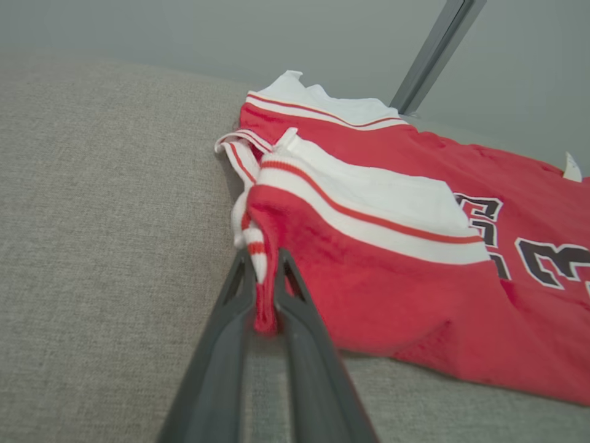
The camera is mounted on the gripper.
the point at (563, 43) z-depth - 58.4 centimetres.
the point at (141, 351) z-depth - 12.1 centimetres.
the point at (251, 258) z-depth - 9.7 centimetres.
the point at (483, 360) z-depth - 15.0 centimetres.
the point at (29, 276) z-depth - 12.8 centimetres.
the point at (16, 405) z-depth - 9.8 centimetres.
